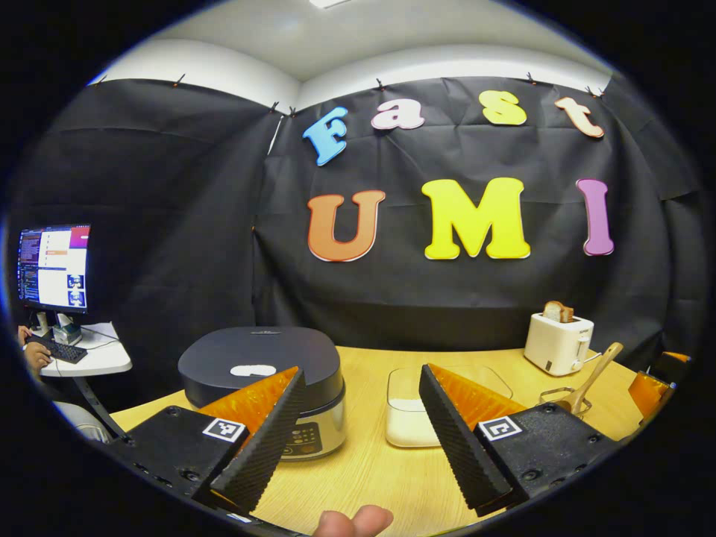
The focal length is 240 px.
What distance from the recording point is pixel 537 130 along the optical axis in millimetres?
501

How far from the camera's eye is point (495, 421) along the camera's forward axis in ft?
0.199

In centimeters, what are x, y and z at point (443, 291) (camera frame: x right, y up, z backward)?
(25.9, -7.9, -68.5)

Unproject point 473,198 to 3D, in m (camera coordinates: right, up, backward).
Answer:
(0.352, 0.243, -0.635)

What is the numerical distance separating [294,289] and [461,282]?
602 millimetres

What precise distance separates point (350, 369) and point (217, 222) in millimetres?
814

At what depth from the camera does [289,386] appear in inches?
4.51

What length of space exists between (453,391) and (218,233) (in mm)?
1012

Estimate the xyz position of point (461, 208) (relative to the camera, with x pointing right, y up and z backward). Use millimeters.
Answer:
(314, 210, -656)

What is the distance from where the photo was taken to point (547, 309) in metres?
0.484

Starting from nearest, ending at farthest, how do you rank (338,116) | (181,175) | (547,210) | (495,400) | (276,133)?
(495,400)
(547,210)
(181,175)
(338,116)
(276,133)

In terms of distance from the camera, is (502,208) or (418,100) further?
(418,100)

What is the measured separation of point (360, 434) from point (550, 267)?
683 millimetres

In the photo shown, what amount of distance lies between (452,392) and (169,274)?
0.981 metres

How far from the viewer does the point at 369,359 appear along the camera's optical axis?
2.150 ft

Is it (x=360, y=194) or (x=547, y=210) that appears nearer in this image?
(x=547, y=210)

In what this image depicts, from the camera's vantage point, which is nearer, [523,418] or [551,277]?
[523,418]

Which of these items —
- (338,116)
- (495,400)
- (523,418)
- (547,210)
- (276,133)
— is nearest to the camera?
(523,418)

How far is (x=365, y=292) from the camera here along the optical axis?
2.563ft

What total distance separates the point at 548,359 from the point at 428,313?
0.398 meters

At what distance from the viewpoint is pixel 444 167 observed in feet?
2.217

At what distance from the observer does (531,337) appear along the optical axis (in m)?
0.507

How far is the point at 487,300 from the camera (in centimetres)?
62.5
